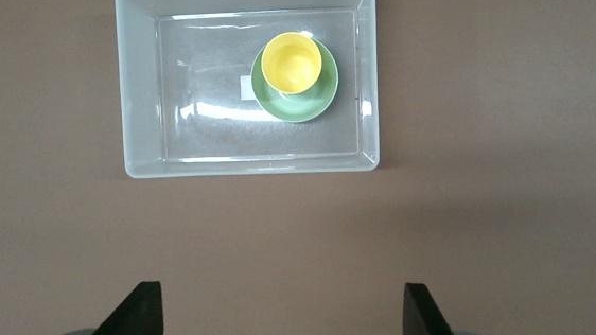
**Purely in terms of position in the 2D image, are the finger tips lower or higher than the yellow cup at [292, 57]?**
lower

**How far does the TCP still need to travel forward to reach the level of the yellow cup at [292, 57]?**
about 35.3 cm

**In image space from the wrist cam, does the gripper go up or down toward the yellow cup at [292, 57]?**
up

